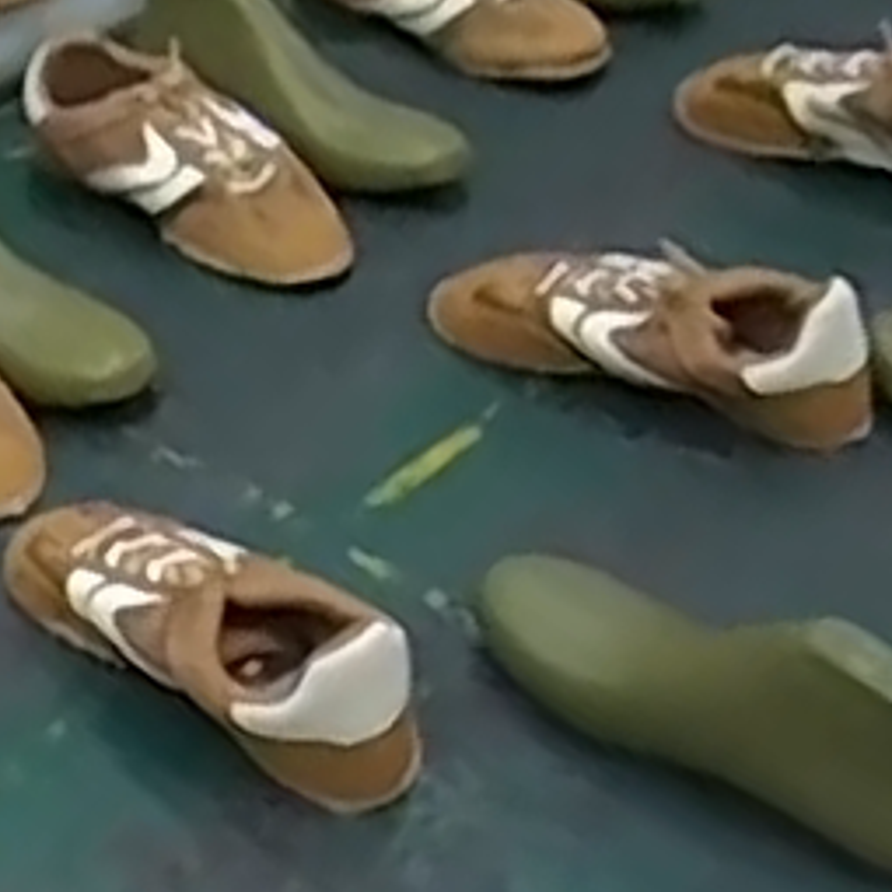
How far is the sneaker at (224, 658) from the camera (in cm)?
88.5
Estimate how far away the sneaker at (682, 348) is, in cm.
105.8
